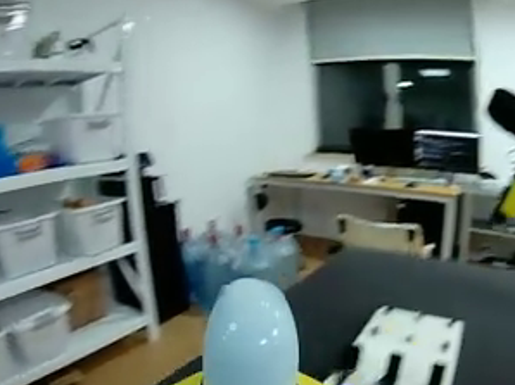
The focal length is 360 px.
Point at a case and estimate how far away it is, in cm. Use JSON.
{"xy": [251, 344], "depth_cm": 8.7}
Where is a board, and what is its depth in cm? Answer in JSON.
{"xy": [412, 351], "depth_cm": 48.4}
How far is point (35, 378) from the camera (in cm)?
131.5
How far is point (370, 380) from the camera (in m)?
0.429
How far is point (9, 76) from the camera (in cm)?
122.0
